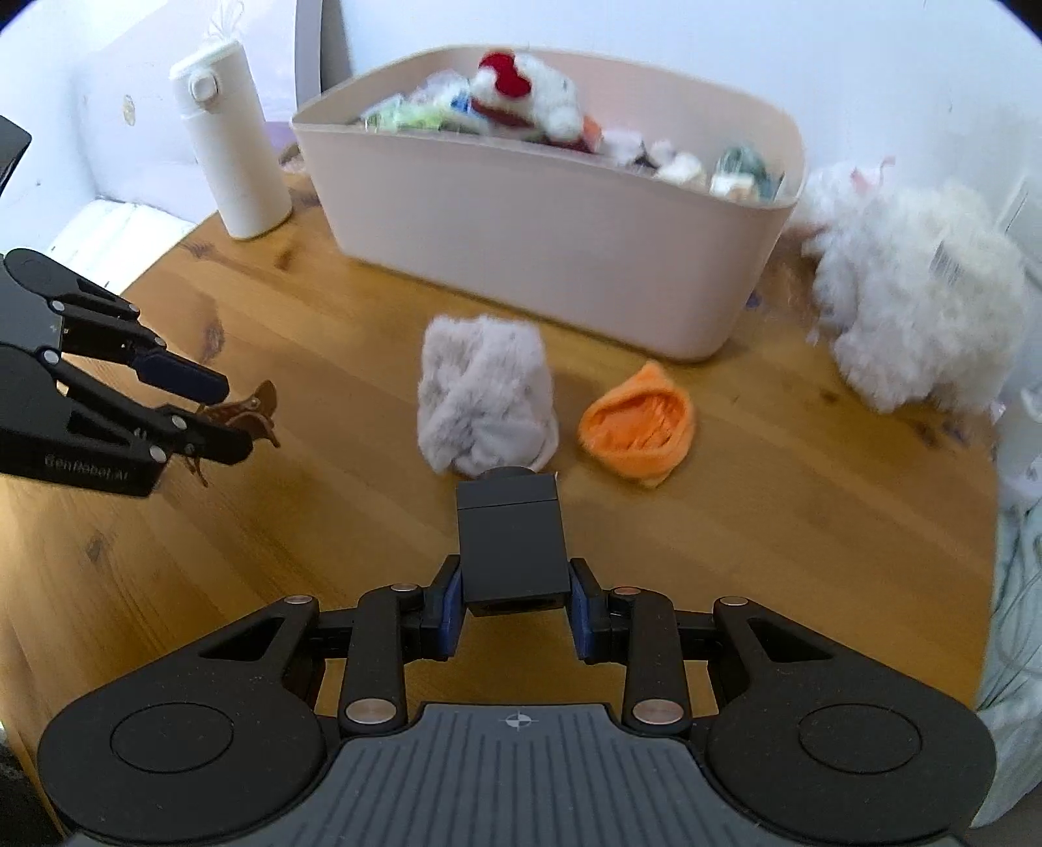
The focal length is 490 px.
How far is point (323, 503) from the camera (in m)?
0.205
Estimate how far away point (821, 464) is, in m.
0.208
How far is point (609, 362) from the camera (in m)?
0.240
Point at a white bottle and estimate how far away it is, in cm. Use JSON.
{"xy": [228, 144], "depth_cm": 23.6}
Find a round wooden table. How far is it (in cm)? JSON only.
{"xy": [326, 509], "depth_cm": 20.4}
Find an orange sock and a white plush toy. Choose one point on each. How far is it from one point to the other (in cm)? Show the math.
Orange sock: pixel (639, 427), depth ~ 21.1 cm
White plush toy: pixel (912, 326), depth ~ 18.4 cm
Gap in the image plane ~ 16.2 cm
Depth gap = 21.1 - 18.4 = 2.7 cm
Distance = sqrt(gap in the image plane**2 + depth gap**2) = sqrt(16.2**2 + 2.7**2) = 16.4 cm
